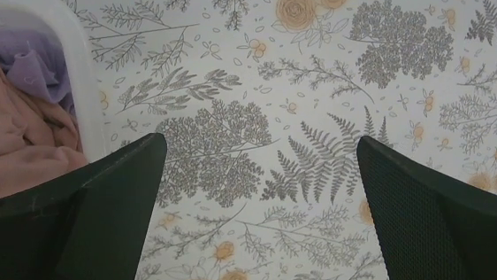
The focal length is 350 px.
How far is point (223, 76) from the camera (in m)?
0.318
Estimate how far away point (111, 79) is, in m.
0.293
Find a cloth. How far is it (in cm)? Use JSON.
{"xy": [32, 61], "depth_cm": 20.1}
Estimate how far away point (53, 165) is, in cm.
18.0
